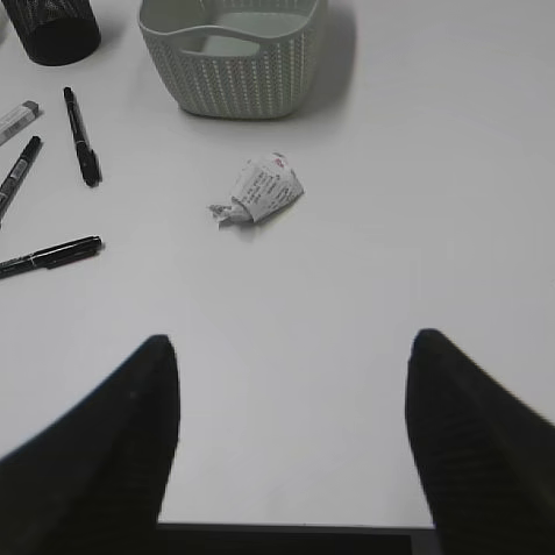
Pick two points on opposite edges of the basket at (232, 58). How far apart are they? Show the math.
Real span ≈ 13.7 cm
Edges: (153, 59), (317, 59)
Span in pixels = 317 − 153 = 164 px
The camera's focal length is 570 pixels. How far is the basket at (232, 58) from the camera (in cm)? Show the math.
Distance from the camera = focal length × real span ÷ span in pixels = 570 × 13.7 ÷ 164 = 47.6 cm
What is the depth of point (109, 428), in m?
0.083
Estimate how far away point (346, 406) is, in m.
0.345
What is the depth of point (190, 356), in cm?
37.2
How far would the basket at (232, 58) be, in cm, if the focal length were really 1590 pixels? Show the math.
Distance from the camera = focal length × real span ÷ span in pixels = 1590 × 13.7 ÷ 164 = 132.8 cm
